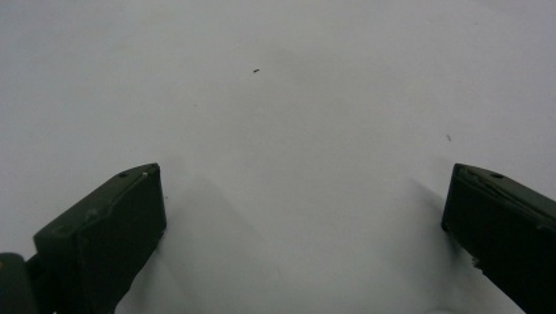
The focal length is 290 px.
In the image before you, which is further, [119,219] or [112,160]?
[112,160]

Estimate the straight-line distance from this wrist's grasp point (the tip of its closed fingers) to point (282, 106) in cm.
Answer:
2.8

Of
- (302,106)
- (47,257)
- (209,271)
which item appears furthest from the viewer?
(302,106)

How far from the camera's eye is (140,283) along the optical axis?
3.45 inches

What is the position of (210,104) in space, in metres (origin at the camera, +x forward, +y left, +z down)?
(0.118, 0.028, -0.022)

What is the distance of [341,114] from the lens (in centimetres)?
11.5

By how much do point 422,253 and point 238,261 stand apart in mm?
59

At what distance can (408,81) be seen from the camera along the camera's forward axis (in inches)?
4.80

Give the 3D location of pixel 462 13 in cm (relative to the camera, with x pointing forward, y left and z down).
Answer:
(14.1, -9.2, -7.1)

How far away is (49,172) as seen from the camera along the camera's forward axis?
0.105 m

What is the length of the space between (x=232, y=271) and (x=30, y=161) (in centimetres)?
8.8

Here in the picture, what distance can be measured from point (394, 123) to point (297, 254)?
6.4 cm

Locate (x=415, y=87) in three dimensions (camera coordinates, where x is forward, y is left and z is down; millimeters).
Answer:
(121, -59, -30)

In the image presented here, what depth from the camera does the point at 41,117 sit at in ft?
0.379

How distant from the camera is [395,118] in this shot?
0.114 metres

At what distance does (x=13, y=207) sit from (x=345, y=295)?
0.380 ft

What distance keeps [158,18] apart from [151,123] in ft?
0.206

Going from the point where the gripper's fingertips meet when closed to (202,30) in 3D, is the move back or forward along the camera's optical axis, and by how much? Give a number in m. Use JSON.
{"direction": "forward", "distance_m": 0.025}

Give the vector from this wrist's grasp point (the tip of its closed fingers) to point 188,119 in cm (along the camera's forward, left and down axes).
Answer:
(0.2, 4.5, -2.1)

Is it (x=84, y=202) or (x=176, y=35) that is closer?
(x=84, y=202)

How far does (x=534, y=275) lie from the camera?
59 millimetres

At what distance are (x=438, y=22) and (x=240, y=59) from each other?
0.322ft

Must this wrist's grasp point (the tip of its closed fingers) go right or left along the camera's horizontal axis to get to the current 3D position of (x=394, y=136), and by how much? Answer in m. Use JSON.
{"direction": "right", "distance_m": 0.036}

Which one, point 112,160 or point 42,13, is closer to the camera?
point 112,160

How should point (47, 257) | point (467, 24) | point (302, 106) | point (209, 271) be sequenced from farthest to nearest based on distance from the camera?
point (467, 24), point (302, 106), point (209, 271), point (47, 257)

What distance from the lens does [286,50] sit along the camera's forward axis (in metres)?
0.131

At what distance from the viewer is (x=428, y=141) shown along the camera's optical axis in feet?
0.357
